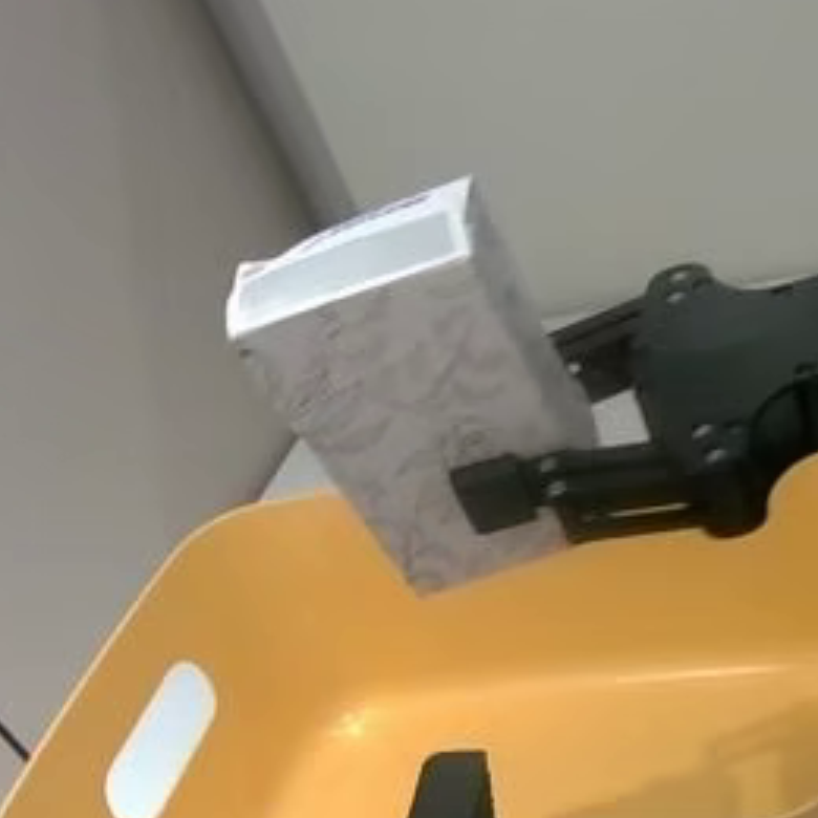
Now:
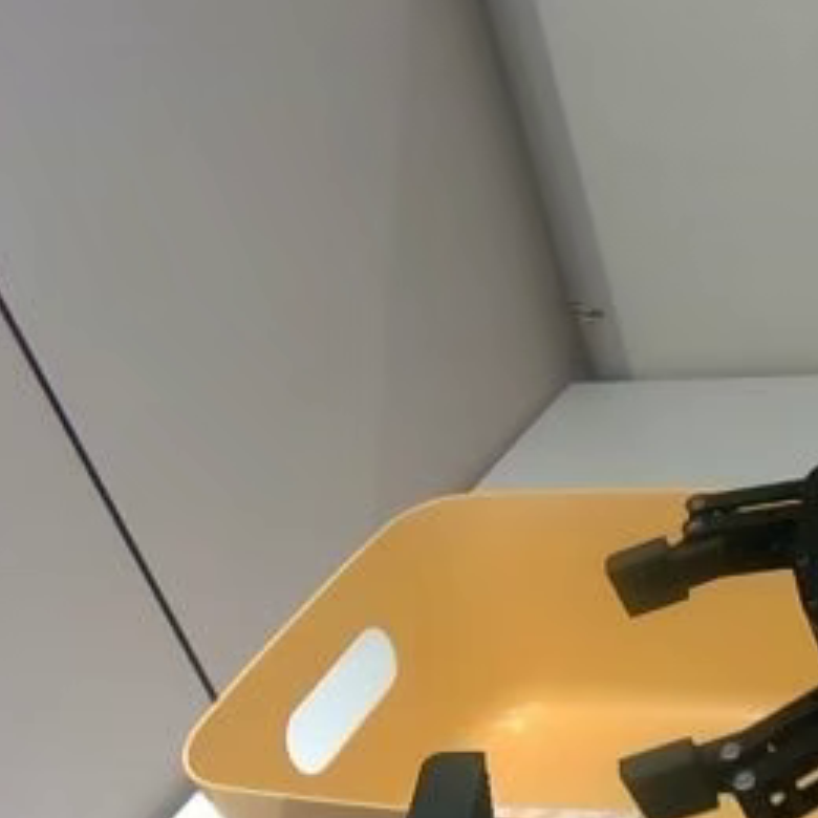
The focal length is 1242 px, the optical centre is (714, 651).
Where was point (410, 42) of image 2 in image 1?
[106, 13]
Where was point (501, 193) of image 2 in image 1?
[242, 164]
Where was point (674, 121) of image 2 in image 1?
[413, 64]
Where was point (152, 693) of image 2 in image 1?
out of view
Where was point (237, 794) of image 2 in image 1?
out of view
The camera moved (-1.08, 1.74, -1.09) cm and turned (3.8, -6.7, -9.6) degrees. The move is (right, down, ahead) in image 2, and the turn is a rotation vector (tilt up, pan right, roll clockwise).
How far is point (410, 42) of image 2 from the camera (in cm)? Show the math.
Match in image 1: (106, 13)
Lens distortion: too large to triangulate
Depth by eye ~ 76.9 cm
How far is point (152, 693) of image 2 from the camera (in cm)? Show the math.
Match in image 1: out of view, so can't triangulate
Depth by eye ~ 60.6 cm
